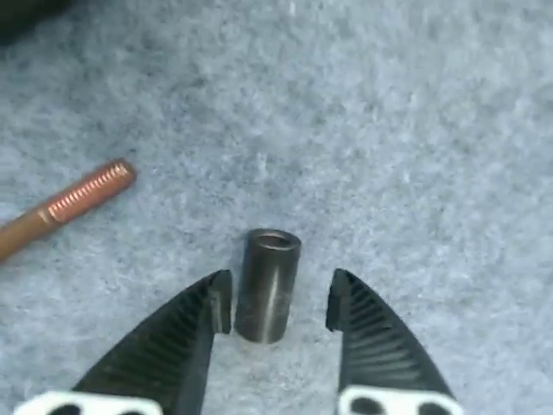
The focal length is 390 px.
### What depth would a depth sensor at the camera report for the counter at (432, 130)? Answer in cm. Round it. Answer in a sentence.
Relative to the camera, the counter at (432, 130) sits at a depth of 12 cm.

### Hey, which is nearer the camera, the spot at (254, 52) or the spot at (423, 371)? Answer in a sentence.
Of the spot at (254, 52) and the spot at (423, 371), the lower depth value goes to the spot at (423, 371).

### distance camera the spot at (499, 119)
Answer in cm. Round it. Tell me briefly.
The depth of the spot at (499, 119) is 12 cm.

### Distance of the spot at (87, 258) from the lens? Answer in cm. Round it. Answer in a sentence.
Along the camera's viewing axis, the spot at (87, 258) is 13 cm out.

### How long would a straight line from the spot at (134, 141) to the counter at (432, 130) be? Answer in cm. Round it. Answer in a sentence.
The straight-line distance between the spot at (134, 141) and the counter at (432, 130) is 9 cm.

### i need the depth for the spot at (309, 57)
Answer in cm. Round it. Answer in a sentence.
The camera's distance to the spot at (309, 57) comes out to 12 cm.

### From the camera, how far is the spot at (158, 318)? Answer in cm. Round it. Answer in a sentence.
The spot at (158, 318) appears at a camera distance of 10 cm.

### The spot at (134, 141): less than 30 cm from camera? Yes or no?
yes

